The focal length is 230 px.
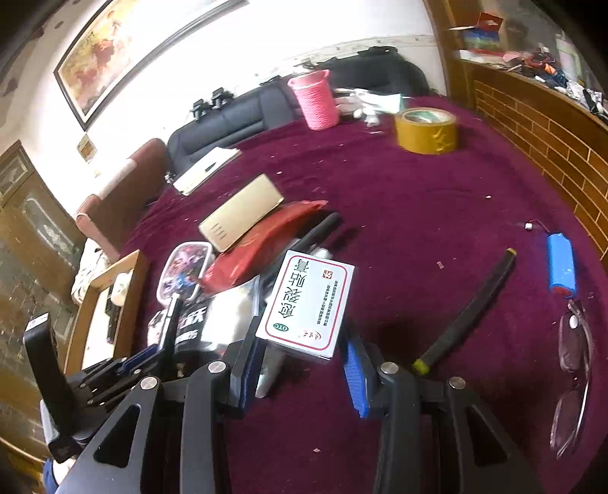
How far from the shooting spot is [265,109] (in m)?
1.22

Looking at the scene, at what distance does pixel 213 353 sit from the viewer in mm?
157

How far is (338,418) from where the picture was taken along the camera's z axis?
5.66 inches

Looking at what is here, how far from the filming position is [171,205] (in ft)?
1.76

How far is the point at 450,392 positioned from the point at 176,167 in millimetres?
1848

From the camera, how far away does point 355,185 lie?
0.31m

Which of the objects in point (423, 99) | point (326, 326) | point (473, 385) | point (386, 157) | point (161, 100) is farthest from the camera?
point (161, 100)

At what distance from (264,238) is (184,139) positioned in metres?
1.61

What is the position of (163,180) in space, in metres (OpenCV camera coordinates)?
(-1.069, -0.636, 1.525)

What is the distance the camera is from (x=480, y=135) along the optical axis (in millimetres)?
280

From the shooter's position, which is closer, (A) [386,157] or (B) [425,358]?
(B) [425,358]

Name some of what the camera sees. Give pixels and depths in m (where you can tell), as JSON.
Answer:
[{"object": "blue battery", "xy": [562, 263]}, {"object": "black stick", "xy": [467, 311], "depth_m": 0.145}, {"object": "tape roll", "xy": [425, 131], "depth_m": 0.275}, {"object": "white medicine box", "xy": [307, 304], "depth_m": 0.102}]

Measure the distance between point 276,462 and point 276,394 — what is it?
0.06 meters

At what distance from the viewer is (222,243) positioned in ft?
0.85

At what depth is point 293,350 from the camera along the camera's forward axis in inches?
3.71

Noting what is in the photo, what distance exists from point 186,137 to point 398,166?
5.211 ft

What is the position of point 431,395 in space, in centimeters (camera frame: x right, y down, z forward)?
(4.6, 4.6, 6.2)

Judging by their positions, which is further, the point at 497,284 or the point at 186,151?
the point at 186,151
